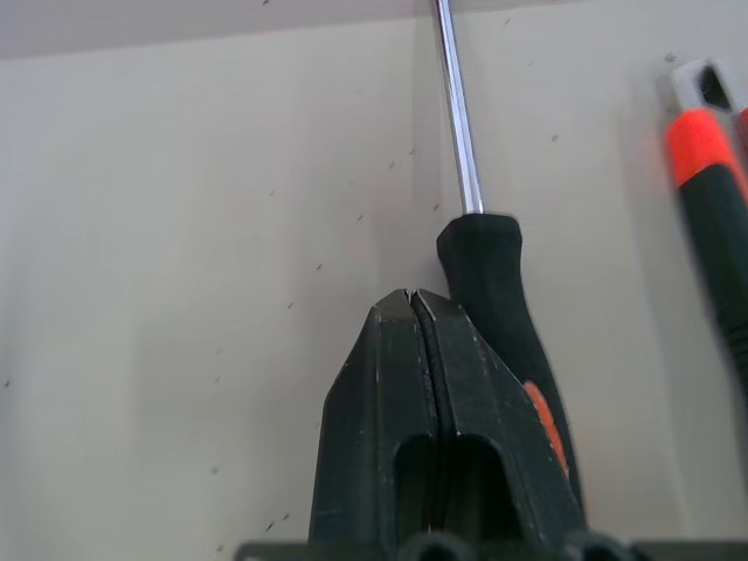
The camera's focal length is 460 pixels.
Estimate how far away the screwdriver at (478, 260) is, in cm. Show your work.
Real size ≈ 1.8 cm
Edges: (444, 269), (520, 251)
Size in pixels = sqrt((520 - 444)^2 + (269 - 251)^2) = 78 px
Depth = focal length * real size / size in pixels = 460 * 1.8 / 78 = 10.6 cm
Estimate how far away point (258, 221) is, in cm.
12.3
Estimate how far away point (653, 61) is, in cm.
14.1
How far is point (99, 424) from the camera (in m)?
0.11
